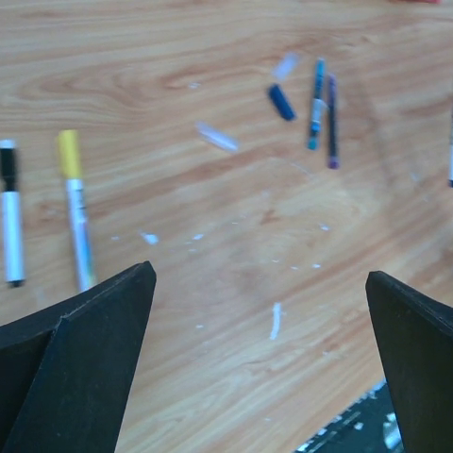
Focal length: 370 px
Out of the white pen near column 6, row 146 and the blue cap near column 276, row 96, which is closer to the end effector? Tell me briefly. The closer one is the white pen.
if the hand moves 30 centimetres straight ahead, does it still fall short of the yellow cap near column 69, row 137
Return a boolean. false
how far is the yellow cap near column 69, row 137 off the gripper centerline, left or right? (in centimeters) Tell me briefly. Maybe 15.7 centimetres left.
